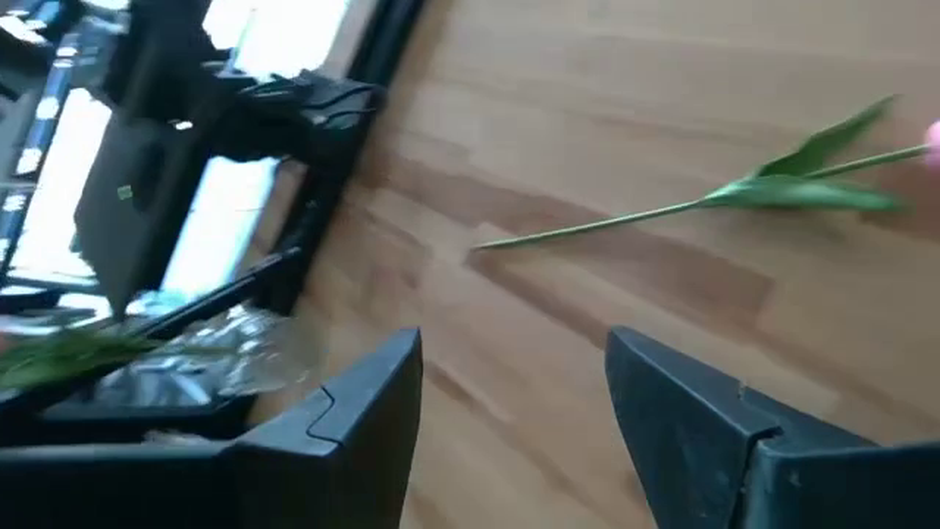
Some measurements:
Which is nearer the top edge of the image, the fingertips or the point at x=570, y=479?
the fingertips
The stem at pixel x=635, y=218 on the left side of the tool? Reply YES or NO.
NO
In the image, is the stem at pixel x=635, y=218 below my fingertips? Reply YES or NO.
NO
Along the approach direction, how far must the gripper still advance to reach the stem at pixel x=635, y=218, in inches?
9 inches
